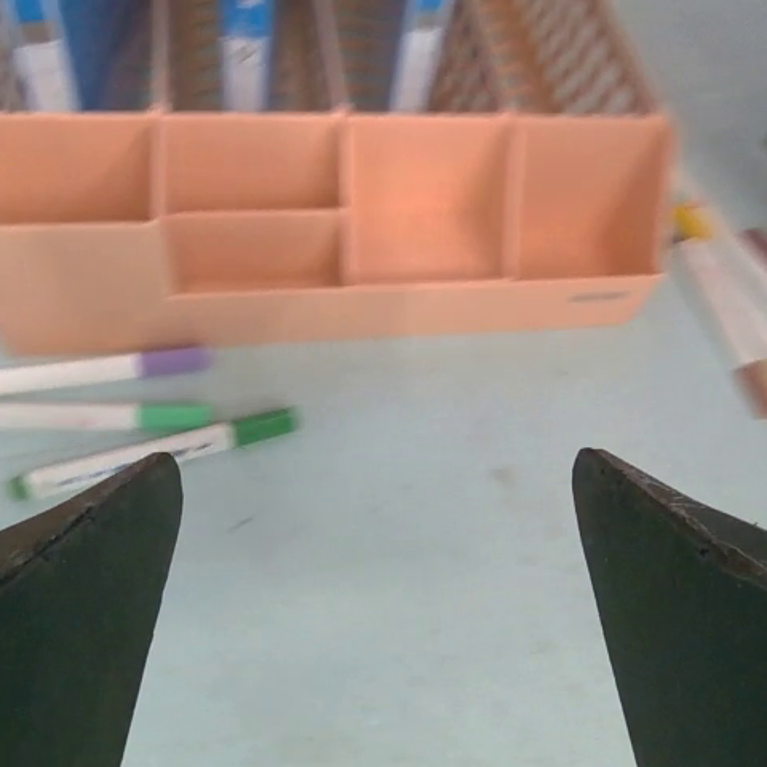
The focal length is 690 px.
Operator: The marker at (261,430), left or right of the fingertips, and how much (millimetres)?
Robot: left 53 mm
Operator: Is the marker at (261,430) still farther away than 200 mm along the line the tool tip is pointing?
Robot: no
